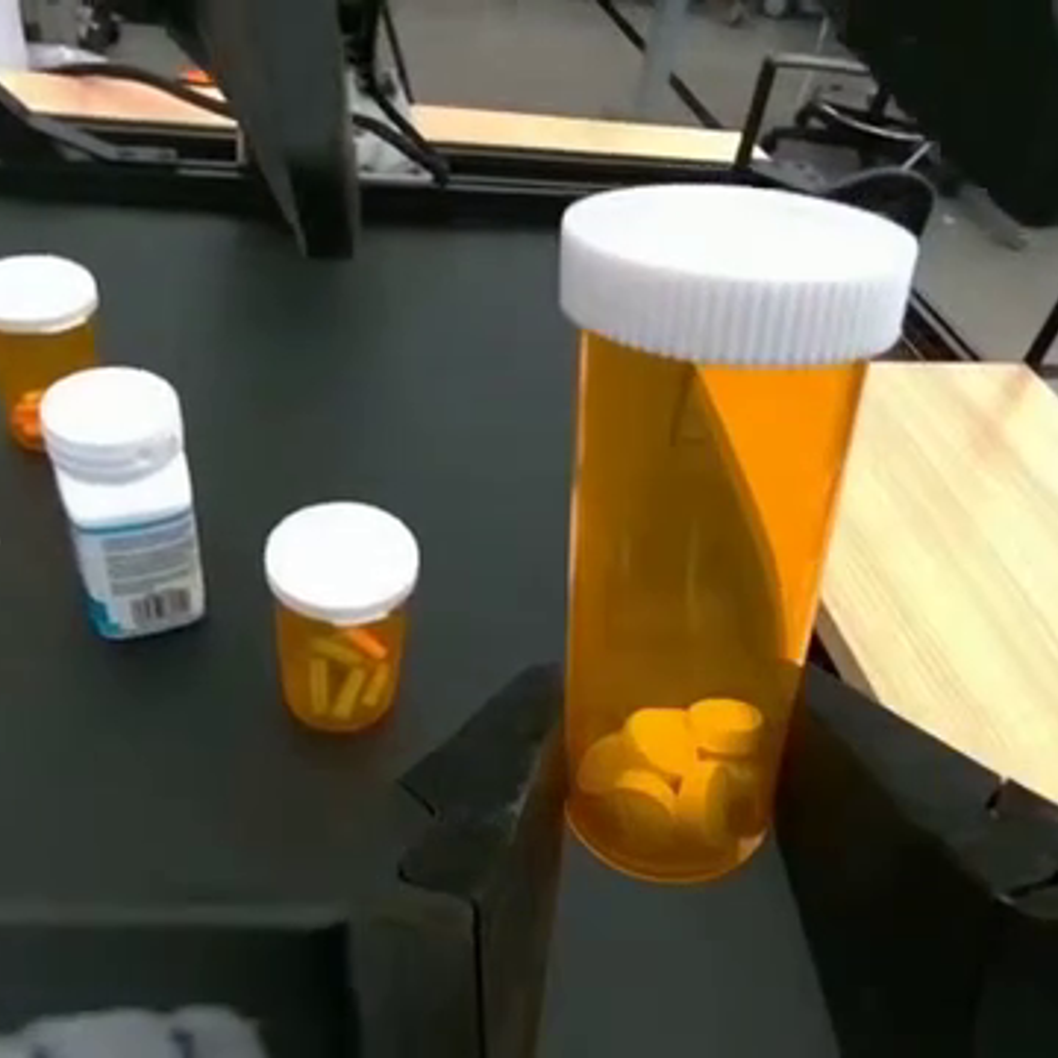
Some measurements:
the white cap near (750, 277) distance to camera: 6.3 cm.
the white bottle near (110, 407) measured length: 8.9 cm.
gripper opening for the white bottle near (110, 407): 3.7 cm.
